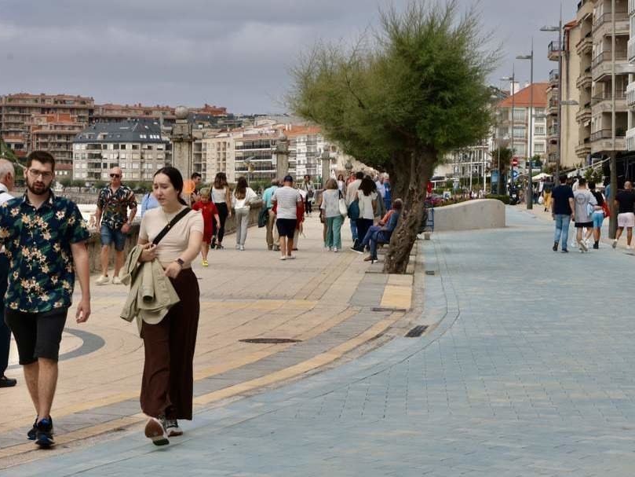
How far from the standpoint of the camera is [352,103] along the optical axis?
40.4 m

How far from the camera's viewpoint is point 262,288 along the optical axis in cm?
1932

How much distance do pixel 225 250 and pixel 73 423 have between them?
68.5 feet

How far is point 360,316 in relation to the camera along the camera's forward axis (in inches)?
621

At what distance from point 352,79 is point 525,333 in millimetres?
28130

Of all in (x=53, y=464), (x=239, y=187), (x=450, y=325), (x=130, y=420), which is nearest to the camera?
(x=53, y=464)

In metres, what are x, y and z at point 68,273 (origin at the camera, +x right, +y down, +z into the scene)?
(-1.49, 0.21, 7.90)

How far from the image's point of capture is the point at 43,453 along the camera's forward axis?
7.41 m

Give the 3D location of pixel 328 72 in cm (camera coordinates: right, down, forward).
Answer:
(39, -595, 4734)

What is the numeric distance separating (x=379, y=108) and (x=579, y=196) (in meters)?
7.28

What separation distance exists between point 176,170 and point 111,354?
449cm

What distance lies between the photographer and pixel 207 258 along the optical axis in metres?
25.0

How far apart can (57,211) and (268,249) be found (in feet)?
71.7

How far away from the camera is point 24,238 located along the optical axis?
7814 millimetres

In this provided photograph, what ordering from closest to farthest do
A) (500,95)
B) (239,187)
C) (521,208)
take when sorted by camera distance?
(239,187), (500,95), (521,208)

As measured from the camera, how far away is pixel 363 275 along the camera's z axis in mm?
22212

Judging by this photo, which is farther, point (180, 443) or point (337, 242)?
point (337, 242)

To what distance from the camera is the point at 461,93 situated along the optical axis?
1341 inches

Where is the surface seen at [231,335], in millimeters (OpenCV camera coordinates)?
(-890, 1004, 13728)

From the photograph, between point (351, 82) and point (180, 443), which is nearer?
point (180, 443)

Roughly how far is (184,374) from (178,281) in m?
0.56

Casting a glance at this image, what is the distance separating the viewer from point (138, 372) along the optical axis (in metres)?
10.9

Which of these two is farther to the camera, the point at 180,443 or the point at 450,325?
the point at 450,325
